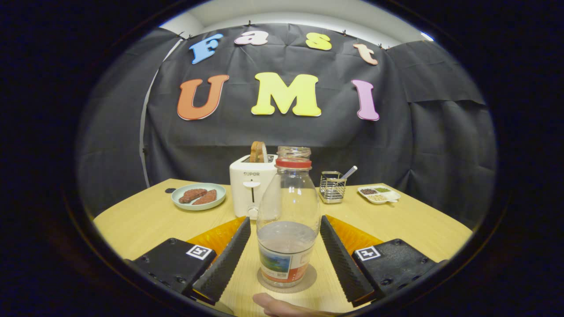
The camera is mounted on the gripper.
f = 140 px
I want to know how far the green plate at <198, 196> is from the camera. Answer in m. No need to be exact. About 0.43 m from the camera.
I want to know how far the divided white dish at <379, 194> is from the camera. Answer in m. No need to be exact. About 0.44 m from the camera.
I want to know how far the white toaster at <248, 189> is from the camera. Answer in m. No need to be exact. About 0.33 m from the camera.
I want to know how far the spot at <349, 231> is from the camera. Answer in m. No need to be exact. About 0.10 m from the camera.
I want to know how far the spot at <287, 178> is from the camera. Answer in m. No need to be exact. About 0.12 m from the camera.
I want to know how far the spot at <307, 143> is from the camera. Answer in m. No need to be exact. About 0.67 m from the camera.
